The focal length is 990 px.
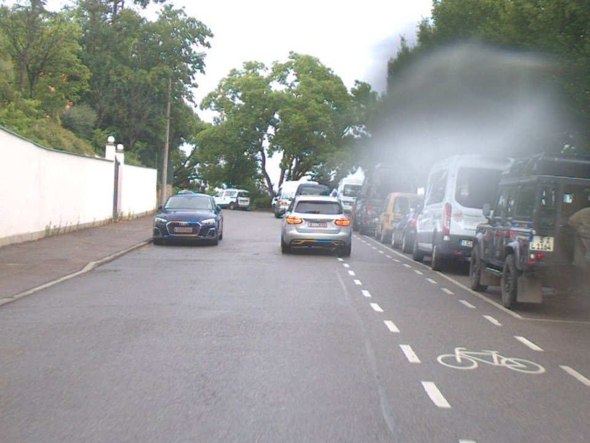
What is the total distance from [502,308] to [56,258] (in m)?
10.0

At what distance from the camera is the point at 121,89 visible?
53088 millimetres

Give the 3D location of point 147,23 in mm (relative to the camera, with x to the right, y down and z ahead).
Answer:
(-8050, -10402, 54926)

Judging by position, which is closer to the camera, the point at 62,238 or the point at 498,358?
the point at 498,358

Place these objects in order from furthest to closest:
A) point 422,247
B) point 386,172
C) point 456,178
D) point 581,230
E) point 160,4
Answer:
point 160,4, point 386,172, point 422,247, point 456,178, point 581,230

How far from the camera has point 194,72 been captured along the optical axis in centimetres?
5591

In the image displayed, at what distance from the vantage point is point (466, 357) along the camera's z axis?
956 centimetres

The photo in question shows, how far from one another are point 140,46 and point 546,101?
144ft

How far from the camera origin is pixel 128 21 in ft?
178

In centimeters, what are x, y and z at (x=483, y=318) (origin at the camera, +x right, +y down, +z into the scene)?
(247, 121, 1295)

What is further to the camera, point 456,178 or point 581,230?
point 456,178

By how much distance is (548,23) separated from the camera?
612 inches

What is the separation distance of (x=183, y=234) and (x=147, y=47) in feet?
94.6

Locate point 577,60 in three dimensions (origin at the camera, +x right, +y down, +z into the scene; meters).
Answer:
(4.90, -2.66, 16.92)

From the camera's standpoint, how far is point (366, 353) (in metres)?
9.60

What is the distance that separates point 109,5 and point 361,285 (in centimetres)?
4330

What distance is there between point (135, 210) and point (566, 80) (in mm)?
30832

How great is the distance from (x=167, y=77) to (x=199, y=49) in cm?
229

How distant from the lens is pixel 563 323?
42.8ft

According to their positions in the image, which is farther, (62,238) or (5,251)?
(62,238)

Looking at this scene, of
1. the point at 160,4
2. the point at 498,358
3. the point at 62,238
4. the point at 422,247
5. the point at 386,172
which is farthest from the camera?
the point at 160,4

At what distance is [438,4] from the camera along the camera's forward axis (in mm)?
24613

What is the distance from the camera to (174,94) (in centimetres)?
5559
